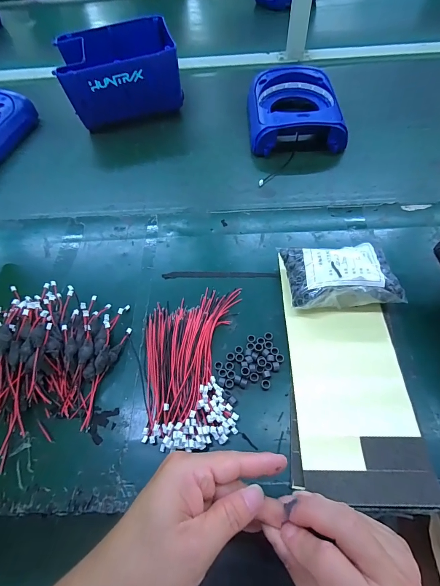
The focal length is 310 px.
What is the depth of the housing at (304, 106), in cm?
60.6
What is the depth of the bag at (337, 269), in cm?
39.2
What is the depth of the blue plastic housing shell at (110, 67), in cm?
61.8
